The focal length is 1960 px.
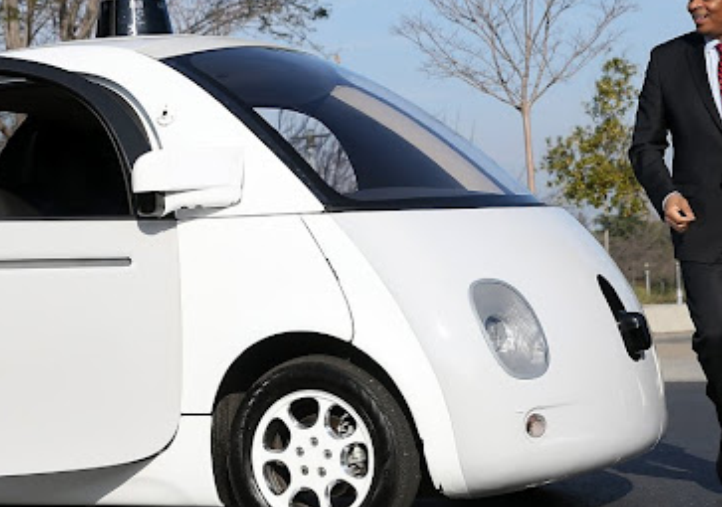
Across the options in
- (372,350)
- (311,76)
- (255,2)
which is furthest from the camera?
(255,2)

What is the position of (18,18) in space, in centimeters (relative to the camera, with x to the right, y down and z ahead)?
(-437, -300, 2482)

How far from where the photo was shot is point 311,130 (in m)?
6.73

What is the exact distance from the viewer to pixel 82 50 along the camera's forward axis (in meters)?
7.02

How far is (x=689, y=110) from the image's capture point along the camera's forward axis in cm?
732

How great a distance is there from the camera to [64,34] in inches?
973

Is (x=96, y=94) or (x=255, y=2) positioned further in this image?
(x=255, y=2)

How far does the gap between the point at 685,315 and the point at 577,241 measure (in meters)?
25.2

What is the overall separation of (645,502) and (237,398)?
178cm

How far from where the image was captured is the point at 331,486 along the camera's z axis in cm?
628

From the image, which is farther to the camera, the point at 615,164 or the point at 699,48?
the point at 615,164

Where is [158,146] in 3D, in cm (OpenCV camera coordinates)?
(-69, -37, 663)

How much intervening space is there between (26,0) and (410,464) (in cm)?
1976

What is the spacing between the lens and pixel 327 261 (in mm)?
6257

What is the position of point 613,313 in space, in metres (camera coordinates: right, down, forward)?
(0.87, 0.21, 6.79)

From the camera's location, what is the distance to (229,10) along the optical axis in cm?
2655

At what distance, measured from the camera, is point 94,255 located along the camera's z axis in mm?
6273

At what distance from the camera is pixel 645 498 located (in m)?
7.47

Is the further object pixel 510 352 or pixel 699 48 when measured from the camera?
pixel 699 48

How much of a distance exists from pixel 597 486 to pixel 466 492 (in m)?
1.76

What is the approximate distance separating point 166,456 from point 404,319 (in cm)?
98

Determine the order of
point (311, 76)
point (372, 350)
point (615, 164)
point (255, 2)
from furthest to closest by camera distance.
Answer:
point (615, 164), point (255, 2), point (311, 76), point (372, 350)

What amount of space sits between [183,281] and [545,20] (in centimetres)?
2563
